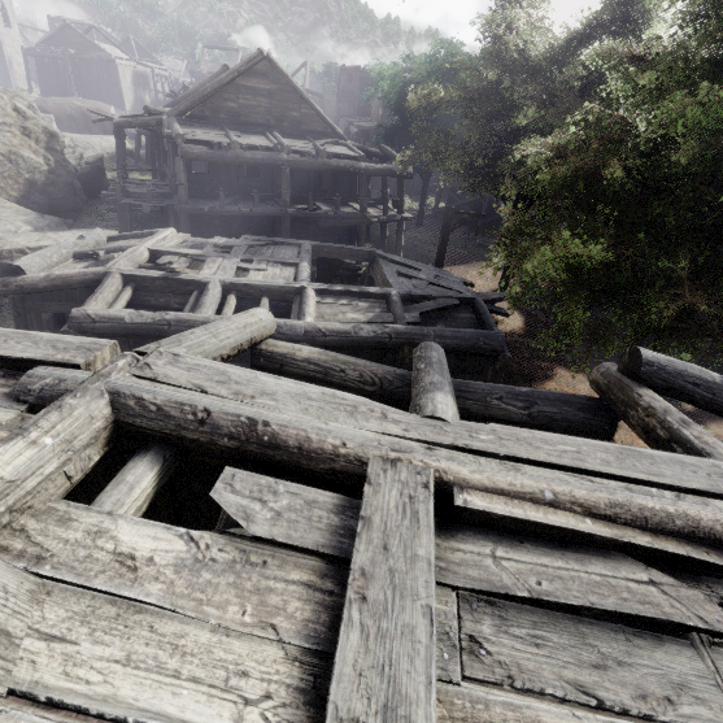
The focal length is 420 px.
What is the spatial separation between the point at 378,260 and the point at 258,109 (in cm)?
1244

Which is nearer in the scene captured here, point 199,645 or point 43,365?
point 199,645

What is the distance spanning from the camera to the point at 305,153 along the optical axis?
66.5ft

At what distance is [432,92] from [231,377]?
20.6m

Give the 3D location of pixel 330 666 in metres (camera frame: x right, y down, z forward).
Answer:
(-0.13, 1.24, 1.63)

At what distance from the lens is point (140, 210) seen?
26596 mm

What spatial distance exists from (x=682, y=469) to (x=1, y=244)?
1897cm

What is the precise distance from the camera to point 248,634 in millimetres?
1703

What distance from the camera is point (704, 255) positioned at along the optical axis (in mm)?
9193

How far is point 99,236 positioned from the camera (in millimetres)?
13337

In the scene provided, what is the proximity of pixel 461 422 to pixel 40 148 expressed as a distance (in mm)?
26974

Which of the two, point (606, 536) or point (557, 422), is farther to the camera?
point (557, 422)

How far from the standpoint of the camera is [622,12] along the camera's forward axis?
15.0 meters

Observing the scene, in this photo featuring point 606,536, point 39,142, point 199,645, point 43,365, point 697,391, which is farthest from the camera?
point 39,142

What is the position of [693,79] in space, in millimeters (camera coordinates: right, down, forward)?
(6705, -5662, 8512)

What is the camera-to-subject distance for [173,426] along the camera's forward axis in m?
2.62

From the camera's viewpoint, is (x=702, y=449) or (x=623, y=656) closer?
(x=623, y=656)

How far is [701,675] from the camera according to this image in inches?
68.1

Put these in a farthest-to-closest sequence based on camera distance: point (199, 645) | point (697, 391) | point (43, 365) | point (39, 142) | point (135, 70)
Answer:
point (135, 70), point (39, 142), point (697, 391), point (43, 365), point (199, 645)

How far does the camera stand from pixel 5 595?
5.61ft

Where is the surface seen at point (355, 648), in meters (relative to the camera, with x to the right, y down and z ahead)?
(-0.03, 1.11, 1.56)

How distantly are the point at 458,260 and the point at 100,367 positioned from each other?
26463 millimetres

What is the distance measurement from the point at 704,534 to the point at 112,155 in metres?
48.3
